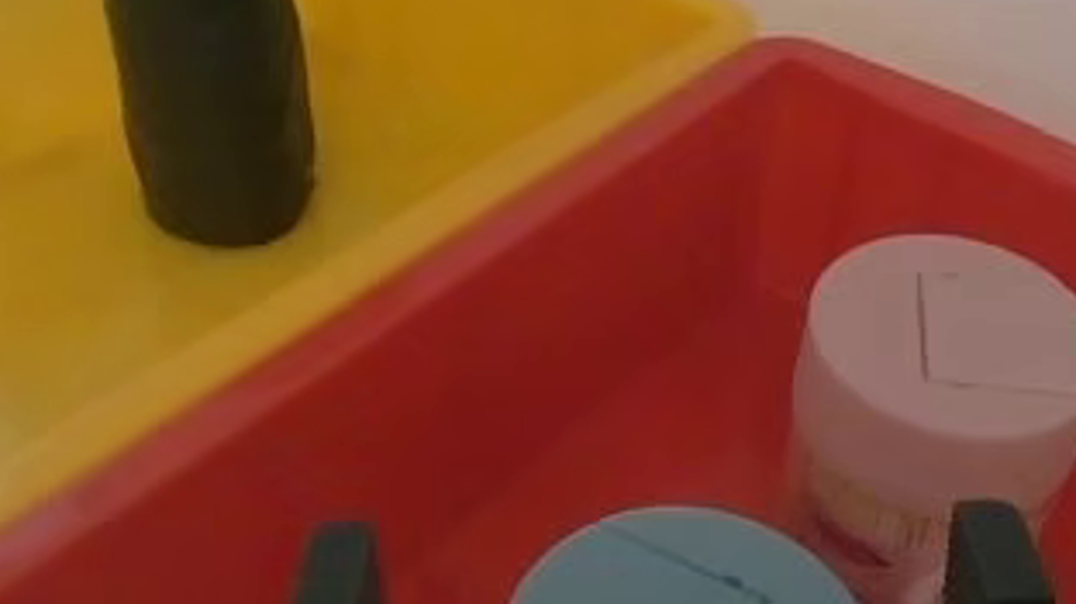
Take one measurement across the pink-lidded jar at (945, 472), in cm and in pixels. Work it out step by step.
Actual size ≈ 4.6 cm
Opposite edges: (793, 418), (1046, 509)
Size in the image = √((1046 - 793)² + (509 - 418)²) = 269 px
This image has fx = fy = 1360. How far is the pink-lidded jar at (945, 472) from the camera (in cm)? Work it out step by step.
Distance = focal length × actual size / size in the image = 1360 × 4.6 / 269 = 23.3 cm
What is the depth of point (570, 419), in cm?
31.8
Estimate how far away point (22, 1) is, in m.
0.368
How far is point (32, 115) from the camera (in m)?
0.382
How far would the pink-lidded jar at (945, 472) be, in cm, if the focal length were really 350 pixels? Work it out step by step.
Distance = focal length × actual size / size in the image = 350 × 4.6 / 269 = 6.0 cm
